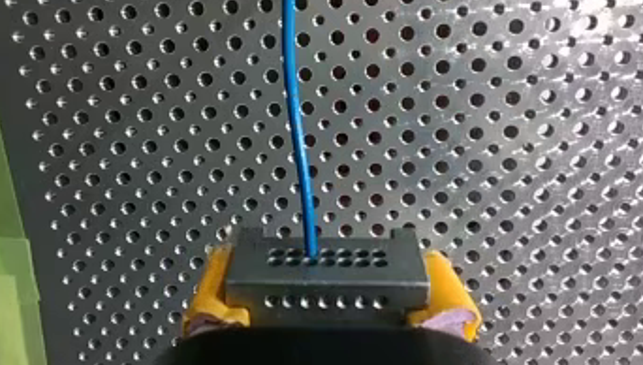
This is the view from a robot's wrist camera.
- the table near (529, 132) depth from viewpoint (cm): 33.6
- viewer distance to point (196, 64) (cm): 33.6
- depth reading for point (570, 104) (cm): 33.0
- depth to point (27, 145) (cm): 35.9
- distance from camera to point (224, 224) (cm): 36.7
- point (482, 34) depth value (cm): 32.5
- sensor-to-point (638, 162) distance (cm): 33.8
